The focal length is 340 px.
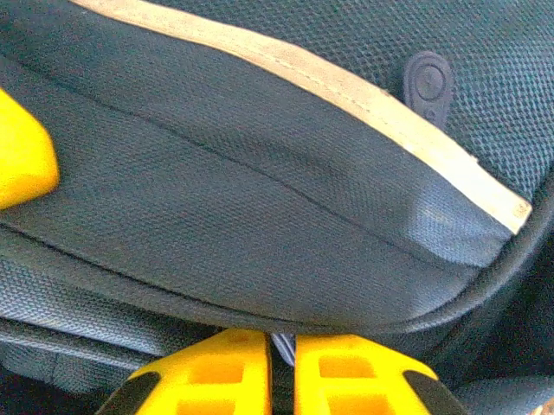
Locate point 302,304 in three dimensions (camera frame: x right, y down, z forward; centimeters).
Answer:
(0.6, 2.2, 7.7)

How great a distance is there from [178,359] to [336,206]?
49 millimetres

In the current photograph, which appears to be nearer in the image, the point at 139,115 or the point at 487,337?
the point at 139,115

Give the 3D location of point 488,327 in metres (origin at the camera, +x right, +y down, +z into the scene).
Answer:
(0.066, 0.037, 0.105)

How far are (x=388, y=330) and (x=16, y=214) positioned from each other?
0.277 feet

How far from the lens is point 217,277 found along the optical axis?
73 mm

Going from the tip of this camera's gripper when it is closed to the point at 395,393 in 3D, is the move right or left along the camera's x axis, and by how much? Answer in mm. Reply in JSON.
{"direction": "right", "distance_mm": 19}

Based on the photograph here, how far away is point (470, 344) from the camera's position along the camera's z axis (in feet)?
0.34

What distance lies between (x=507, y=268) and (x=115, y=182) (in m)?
0.10

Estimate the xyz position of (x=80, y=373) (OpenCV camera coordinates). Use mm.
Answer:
(-54, 45, 91)

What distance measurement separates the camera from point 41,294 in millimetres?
72

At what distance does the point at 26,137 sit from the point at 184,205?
0.03 m

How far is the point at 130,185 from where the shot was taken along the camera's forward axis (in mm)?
73

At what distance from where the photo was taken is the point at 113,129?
0.07 meters

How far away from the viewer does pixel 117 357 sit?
7.8 cm

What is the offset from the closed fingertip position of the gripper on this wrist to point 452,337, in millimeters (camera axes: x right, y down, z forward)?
(51, 3, 6)

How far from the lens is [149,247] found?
2.79 inches

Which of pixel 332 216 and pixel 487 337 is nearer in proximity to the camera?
pixel 332 216

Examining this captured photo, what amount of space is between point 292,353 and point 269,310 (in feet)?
0.05

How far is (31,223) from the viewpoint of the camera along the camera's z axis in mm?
67

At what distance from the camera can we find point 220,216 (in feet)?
0.24

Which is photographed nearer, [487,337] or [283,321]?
[283,321]

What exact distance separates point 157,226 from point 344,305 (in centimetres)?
4.6

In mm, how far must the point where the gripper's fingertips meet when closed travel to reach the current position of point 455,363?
56
